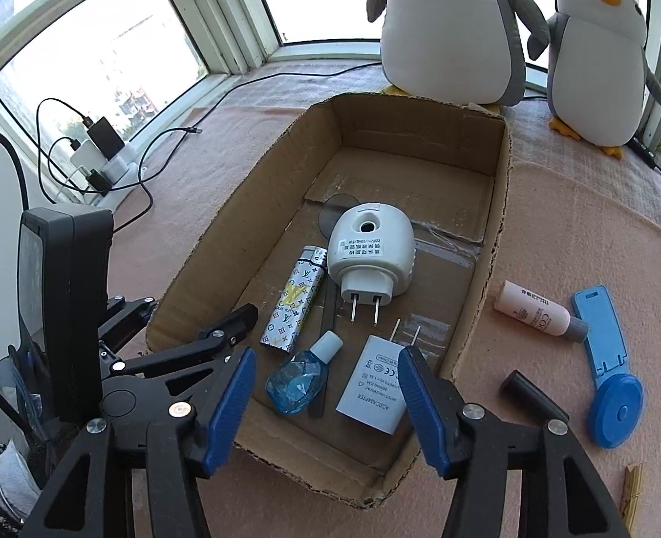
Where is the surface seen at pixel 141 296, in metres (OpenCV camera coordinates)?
(-0.194, 0.027, 0.267)

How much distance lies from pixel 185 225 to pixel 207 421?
27.6 centimetres

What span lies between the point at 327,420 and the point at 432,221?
0.522 ft

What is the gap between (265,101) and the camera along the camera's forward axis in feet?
1.334

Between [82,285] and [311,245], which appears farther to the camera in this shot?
[311,245]

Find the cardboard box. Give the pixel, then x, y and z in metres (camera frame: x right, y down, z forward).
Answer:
(491, 245), at (0.085, -0.013, 0.144)

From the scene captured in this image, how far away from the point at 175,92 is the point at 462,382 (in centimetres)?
64.1

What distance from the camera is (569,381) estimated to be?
0.465 feet

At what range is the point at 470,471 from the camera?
2.04 inches

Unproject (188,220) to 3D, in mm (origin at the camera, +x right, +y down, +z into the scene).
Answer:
(-155, -54, 303)

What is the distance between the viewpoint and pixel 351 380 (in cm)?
15.4

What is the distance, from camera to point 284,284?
225 mm

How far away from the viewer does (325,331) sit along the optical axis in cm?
19.5

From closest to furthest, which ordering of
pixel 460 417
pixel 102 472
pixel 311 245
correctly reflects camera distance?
pixel 102 472 < pixel 460 417 < pixel 311 245

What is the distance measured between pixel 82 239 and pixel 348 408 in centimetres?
14.3

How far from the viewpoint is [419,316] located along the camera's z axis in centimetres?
18.8

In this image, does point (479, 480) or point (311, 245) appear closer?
point (479, 480)

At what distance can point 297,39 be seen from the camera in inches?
18.43
